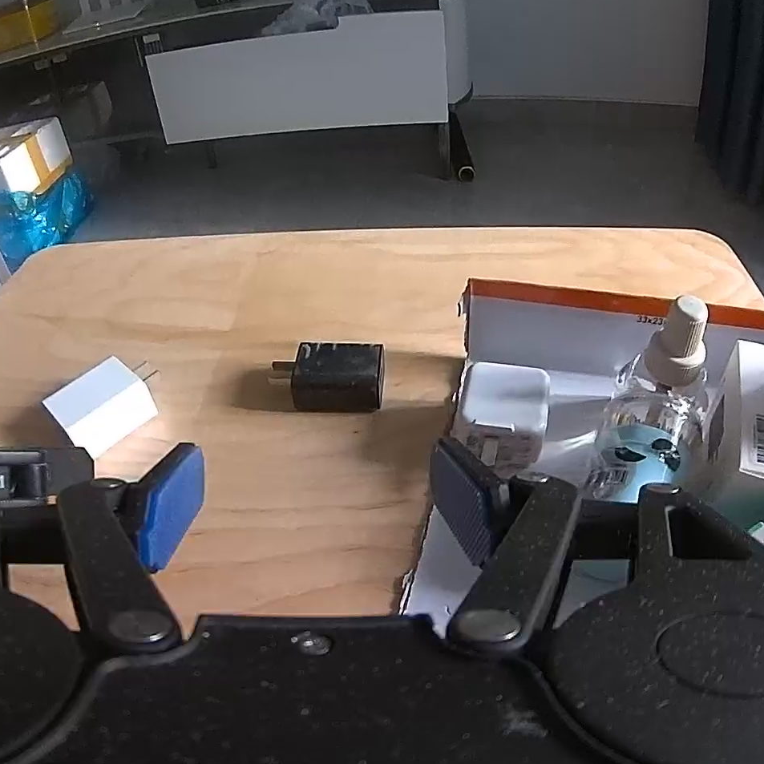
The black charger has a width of 0.036 m.
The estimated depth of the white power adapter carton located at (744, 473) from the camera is 0.167 m.
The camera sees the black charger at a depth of 0.296 m.
